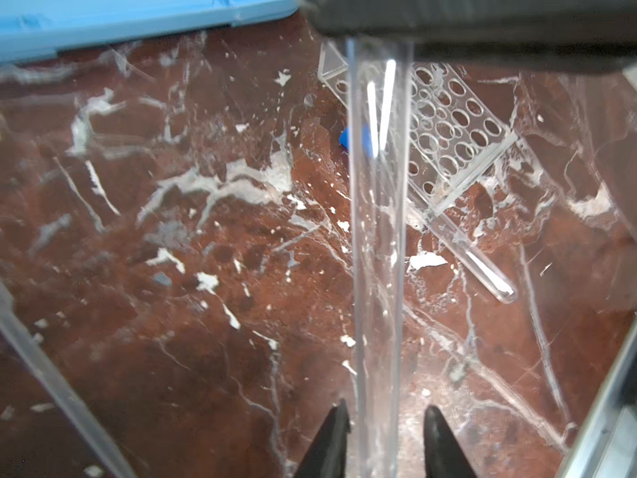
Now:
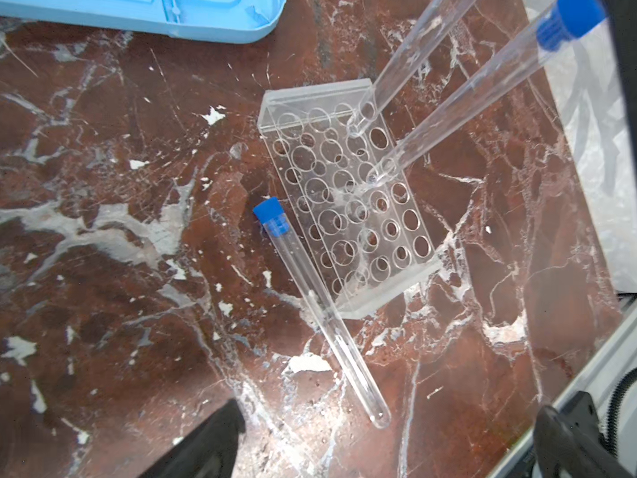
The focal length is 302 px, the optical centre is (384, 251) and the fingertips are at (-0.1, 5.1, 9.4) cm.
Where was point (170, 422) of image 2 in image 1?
[333, 324]
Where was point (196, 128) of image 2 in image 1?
[274, 90]
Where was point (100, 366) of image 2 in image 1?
[266, 286]
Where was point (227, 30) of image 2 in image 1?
[274, 3]
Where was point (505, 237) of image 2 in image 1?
[559, 122]
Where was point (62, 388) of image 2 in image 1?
[246, 307]
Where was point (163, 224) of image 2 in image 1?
[275, 169]
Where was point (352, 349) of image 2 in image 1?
[459, 242]
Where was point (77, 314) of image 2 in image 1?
[237, 249]
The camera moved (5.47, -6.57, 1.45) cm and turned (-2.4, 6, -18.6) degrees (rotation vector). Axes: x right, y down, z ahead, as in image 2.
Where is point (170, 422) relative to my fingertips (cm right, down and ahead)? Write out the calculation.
Same point in image 1: (333, 324)
Lens distortion: small
Without the rotation = (333, 324) rotated by (2.4, -6, 18.6) degrees = (282, 287)
Disparity in y = 287 - 422 = -135 px
Pixels from centre = 287 - 251 = 36 px
Depth = (focal length * move down - pixels from centre * move ahead) / disparity = (302 * (-6.57) - 36 * 1.45) / (-135) = (-1984.14 - 52.2) / (-135) = -2036.34 / (-135) = 15.1 cm
Right of the camera: about -10.8 cm
Down from the camera: about 8.0 cm
From the fingertips = (right, down, depth) - fingertips = (-10.8, 8.0, 15.1) - (-0.1, 5.1, 9.4) = (-10.7, 2.9, 5.7) cm
Between the fingers? no
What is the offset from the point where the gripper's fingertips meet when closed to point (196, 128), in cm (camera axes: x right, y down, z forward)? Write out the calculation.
Same point in image 1: (274, 90)
Lens distortion: small
Without the rotation = (274, 90) rotated by (2.4, -6, 18.6) degrees = (298, 33)
Disparity in x = 298 - 196 = 102 px
Pixels from centre = 298 - 384 = -86 px
Depth = (focal length * move right - pixels from centre * move ahead) / disparity = (302 * 5.47 - (-86) * 1.45) / 102 = (1651.94 - (-124.7)) / 102 = 1776.64 / 102 = 17.4 cm
Right of the camera: about -10.8 cm
Down from the camera: about -6.7 cm
From the fingertips = (right, down, depth) - fingertips = (-10.8, -6.7, 17.4) - (-0.1, 5.1, 9.4) = (-10.7, -11.8, 8.0) cm
Between the fingers? no
